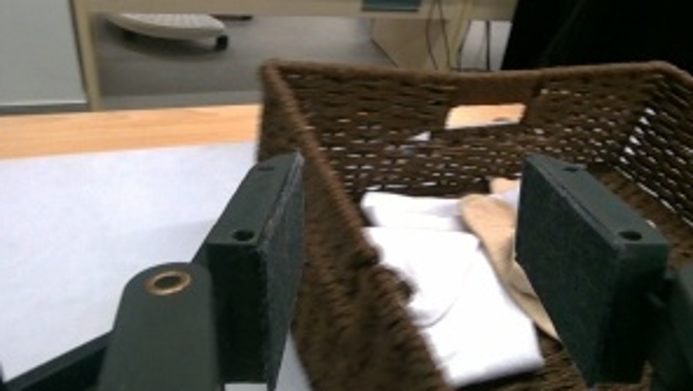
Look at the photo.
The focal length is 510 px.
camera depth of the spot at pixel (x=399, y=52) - 208.7 centimetres.
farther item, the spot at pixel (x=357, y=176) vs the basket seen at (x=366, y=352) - The spot at pixel (x=357, y=176).
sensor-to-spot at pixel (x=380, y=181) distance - 40.8 centimetres.
